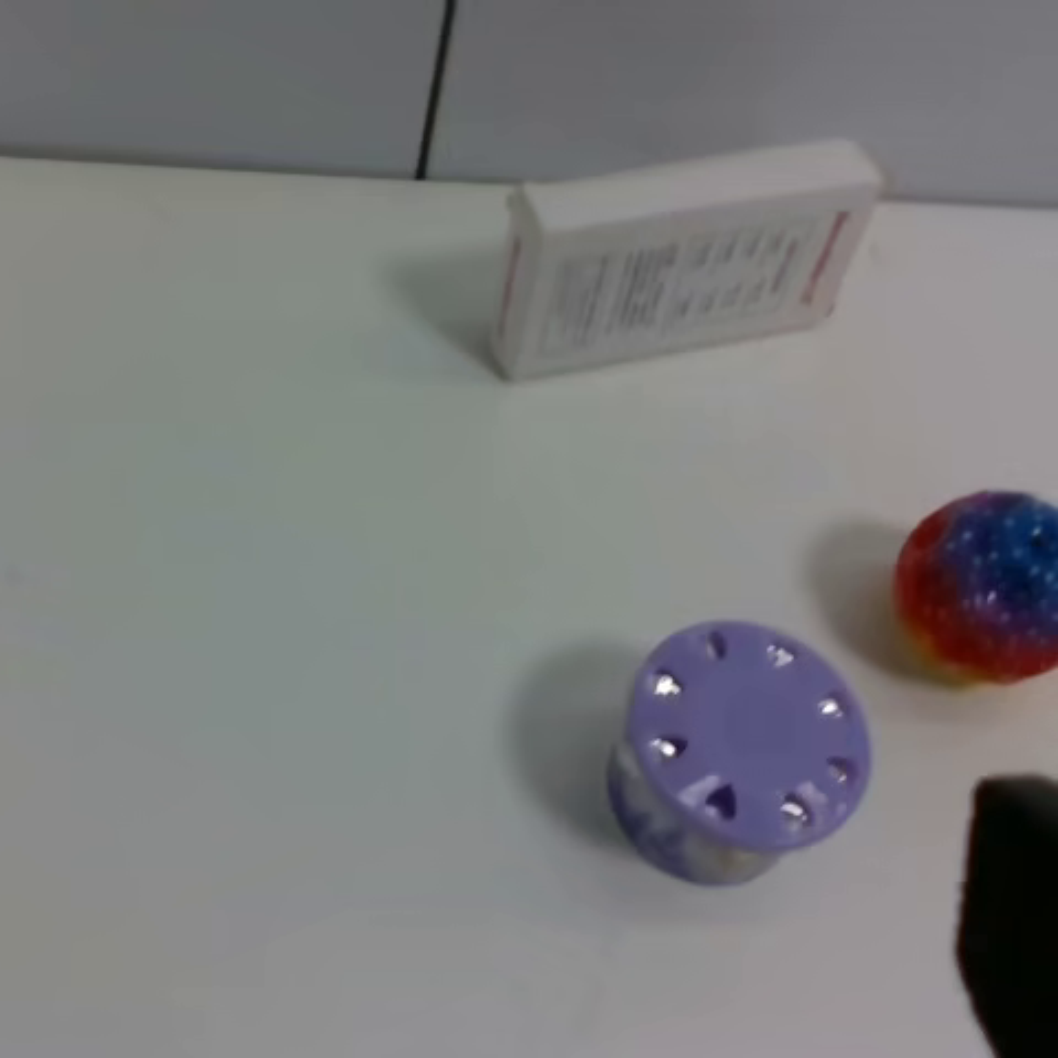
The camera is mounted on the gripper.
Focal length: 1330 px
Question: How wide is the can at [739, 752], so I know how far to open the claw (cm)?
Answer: Approximately 8.2cm.

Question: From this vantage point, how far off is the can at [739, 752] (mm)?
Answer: 395mm.

